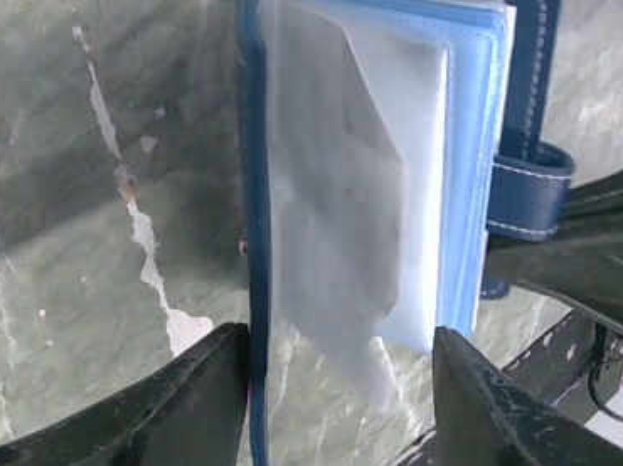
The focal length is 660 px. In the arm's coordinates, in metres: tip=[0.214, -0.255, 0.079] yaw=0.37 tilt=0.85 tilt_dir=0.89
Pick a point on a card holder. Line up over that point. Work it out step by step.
Card holder: at (393, 88)
Where the gripper would land: (294, 296)
Error right in the image ≈ 0.015 m
Error up in the image ≈ 0.053 m
Image right, in the arm's axes = (cos(yaw), sin(yaw)) = (cos(0.37), sin(0.37)) = (0.932, 0.362)
Image up, in the arm's axes = (-sin(yaw), cos(yaw)) = (-0.362, 0.932)
Move = error right * image right + error up * image up = 0.015 * (0.932, 0.362) + 0.053 * (-0.362, 0.932) = (-0.005, 0.055) m
Target = tip + move = (0.214, -0.255) + (-0.005, 0.055) = (0.209, -0.200) m
Distance to move = sqrt((-0.005)^2 + 0.055^2) = 0.055 m
Lined up before the move (within 0.02 m)? 0.055 >= 0.02, so no
